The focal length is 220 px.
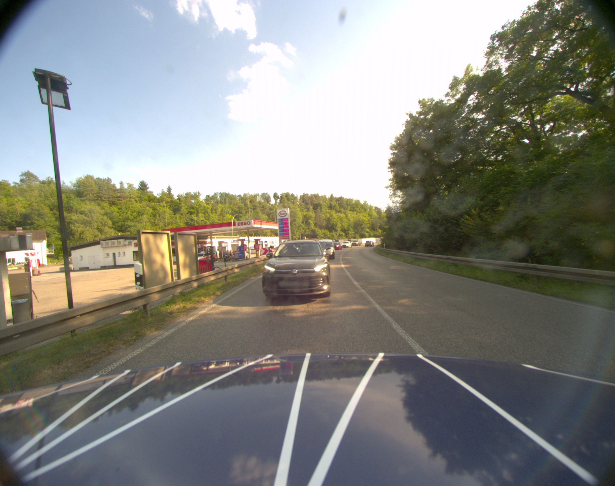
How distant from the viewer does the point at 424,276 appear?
1003 cm

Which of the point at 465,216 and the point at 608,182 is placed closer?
the point at 608,182

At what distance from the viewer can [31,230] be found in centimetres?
5496

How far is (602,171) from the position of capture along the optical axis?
6.95 metres

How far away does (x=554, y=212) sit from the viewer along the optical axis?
6932 mm

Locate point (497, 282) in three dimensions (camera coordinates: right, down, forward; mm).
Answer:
(6457, 1279, 7400)

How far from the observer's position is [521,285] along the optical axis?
6673mm

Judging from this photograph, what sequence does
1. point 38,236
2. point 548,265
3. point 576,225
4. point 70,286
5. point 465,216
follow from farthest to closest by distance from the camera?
point 38,236 → point 70,286 → point 465,216 → point 548,265 → point 576,225

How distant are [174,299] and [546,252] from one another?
12660 millimetres

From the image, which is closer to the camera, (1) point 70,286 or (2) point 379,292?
(2) point 379,292

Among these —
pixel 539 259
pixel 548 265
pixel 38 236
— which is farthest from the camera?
pixel 38 236

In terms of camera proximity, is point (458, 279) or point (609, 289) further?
point (458, 279)

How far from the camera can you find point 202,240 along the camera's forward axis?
1603 inches

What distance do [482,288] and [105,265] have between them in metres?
45.1

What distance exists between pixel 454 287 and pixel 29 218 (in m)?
108

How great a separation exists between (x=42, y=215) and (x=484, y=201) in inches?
4146

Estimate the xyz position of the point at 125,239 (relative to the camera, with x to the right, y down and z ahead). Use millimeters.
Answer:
(-26993, -818, 31786)

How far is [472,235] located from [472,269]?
5022mm

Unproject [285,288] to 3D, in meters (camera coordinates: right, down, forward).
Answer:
(-0.56, 1.03, 5.23)

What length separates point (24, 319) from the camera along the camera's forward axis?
5569mm

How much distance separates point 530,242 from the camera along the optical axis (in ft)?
31.8

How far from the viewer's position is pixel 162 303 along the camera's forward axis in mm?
4917

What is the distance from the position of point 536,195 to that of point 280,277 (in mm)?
17298
